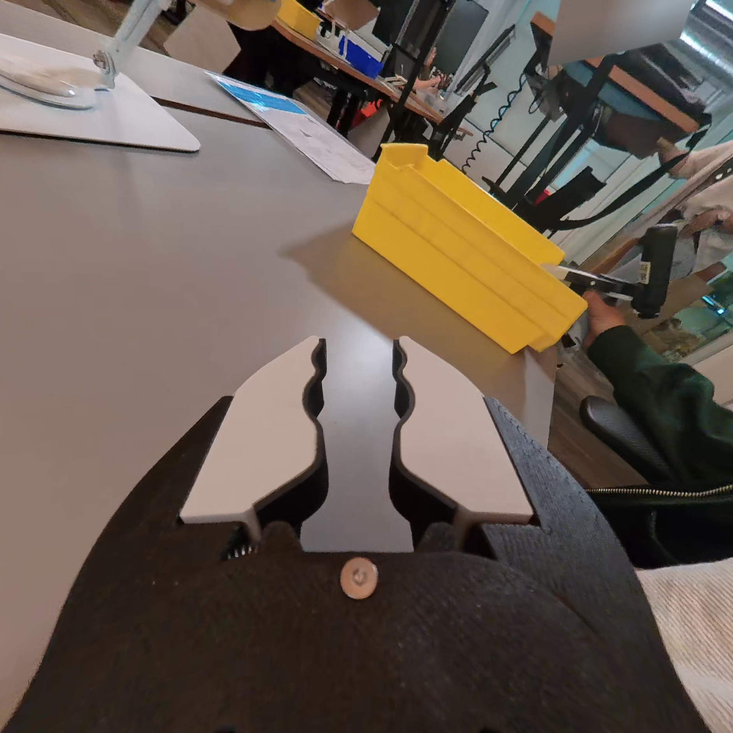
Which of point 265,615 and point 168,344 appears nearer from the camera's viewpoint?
point 265,615

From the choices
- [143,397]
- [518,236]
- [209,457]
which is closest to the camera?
[209,457]

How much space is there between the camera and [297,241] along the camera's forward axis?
32.9 centimetres

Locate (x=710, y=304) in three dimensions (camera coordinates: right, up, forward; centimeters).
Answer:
(393.5, 70.9, 360.3)

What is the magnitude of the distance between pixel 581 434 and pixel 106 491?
239.9 cm

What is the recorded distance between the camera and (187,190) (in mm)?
288

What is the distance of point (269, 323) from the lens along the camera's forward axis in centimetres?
23.5

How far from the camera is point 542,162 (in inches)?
55.84

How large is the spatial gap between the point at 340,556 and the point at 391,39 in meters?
1.342

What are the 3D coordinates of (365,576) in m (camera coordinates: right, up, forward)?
(0.000, -0.035, 0.052)

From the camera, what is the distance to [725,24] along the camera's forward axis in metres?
3.308

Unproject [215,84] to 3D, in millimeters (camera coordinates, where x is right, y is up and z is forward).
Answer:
(-243, 456, 503)

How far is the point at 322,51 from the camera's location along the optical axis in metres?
1.827

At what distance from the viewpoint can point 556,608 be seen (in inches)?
1.85

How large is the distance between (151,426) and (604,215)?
1938 millimetres

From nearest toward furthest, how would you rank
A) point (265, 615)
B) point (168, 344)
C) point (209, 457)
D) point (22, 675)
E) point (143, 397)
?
point (265, 615), point (209, 457), point (22, 675), point (143, 397), point (168, 344)

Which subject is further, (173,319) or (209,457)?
(173,319)

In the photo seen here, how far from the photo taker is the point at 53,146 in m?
0.239

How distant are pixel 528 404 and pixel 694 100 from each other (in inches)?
64.57

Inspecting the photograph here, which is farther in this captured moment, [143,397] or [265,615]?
[143,397]

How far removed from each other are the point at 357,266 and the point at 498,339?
20.1cm

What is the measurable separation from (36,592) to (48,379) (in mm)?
88

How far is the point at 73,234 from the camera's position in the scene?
0.655 feet
